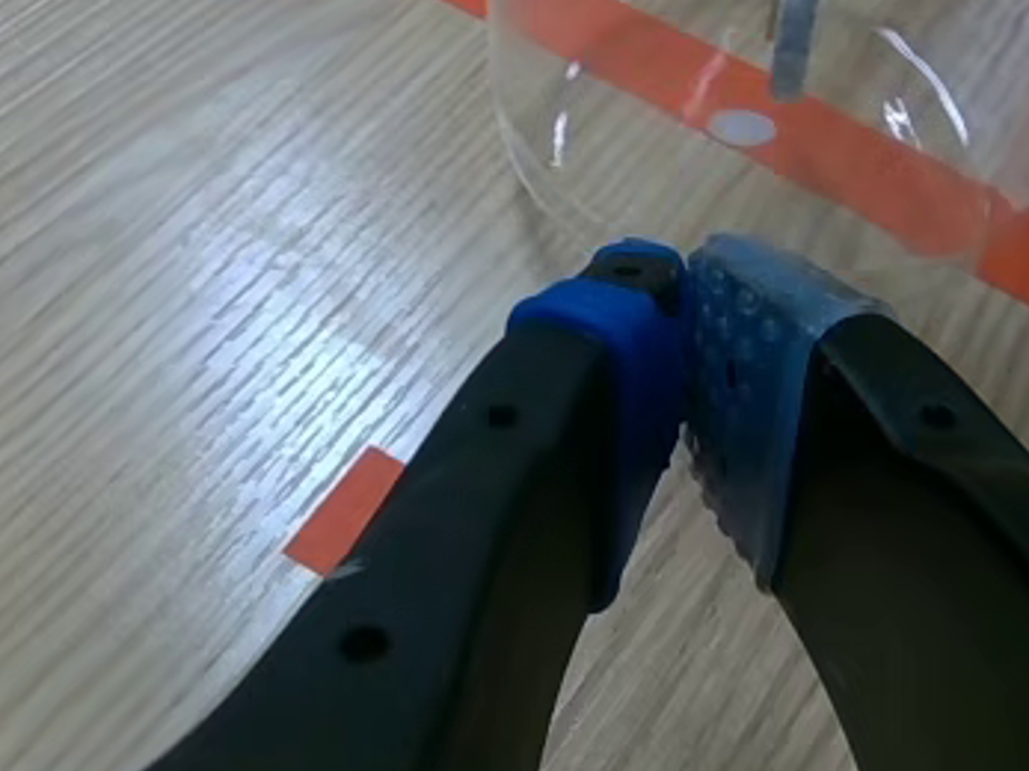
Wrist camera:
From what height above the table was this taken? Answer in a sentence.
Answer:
It's 6.1 inches up.
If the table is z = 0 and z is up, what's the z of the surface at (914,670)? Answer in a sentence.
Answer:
Its height is 2.6 inches.
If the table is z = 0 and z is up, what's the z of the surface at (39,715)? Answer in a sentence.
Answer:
It's 0.0 inches up.
